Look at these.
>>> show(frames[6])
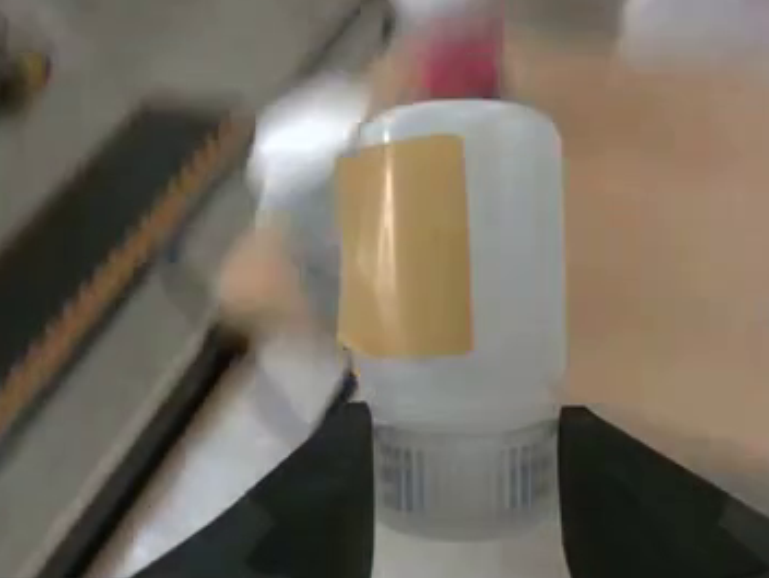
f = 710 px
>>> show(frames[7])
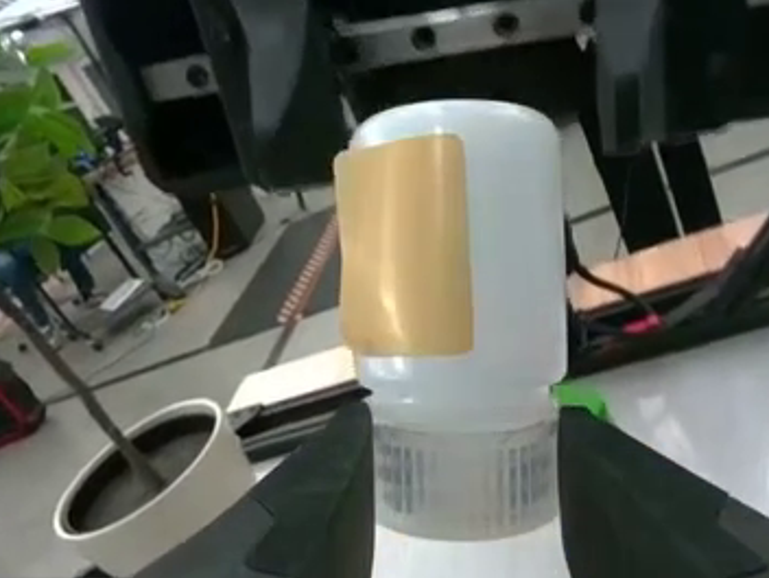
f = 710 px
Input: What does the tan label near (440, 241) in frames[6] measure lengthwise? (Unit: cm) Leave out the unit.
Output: 3.1
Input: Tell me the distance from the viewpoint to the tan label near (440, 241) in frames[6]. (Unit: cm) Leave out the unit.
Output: 10.0
